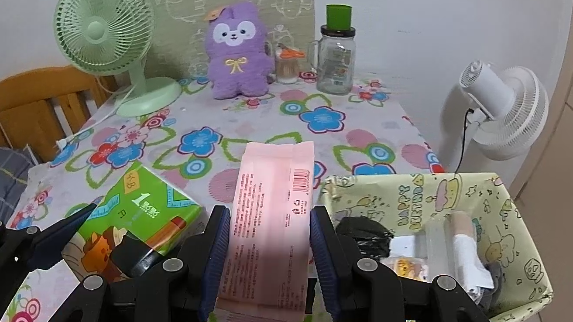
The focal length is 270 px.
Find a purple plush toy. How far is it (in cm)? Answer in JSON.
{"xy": [236, 52], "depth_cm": 52.3}
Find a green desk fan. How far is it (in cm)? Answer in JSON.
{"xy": [105, 34], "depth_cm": 38.2}
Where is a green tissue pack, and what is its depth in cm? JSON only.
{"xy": [135, 218], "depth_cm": 11.2}
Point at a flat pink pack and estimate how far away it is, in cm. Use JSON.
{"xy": [272, 222], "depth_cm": 11.9}
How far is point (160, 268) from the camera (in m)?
0.074
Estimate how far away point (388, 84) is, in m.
0.686
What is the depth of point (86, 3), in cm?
34.4
